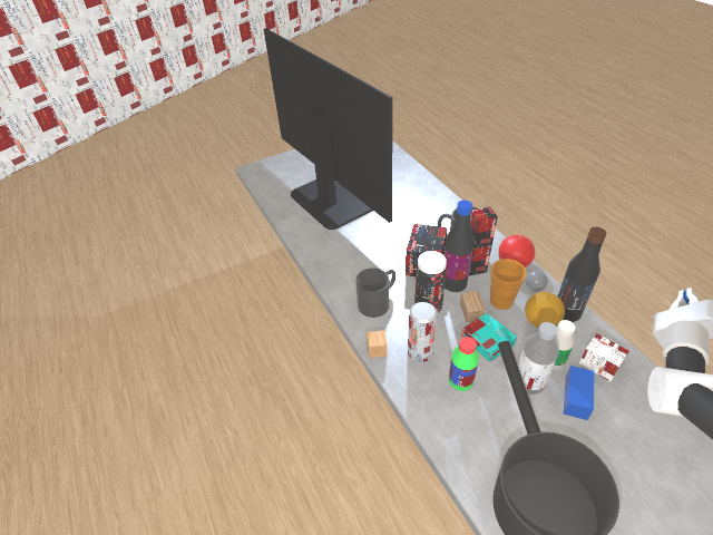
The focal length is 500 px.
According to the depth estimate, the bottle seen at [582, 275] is 100 cm from the camera.
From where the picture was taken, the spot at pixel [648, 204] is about 256 cm away.
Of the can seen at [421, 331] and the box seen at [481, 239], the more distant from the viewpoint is the box.
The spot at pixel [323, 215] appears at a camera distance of 138 cm.
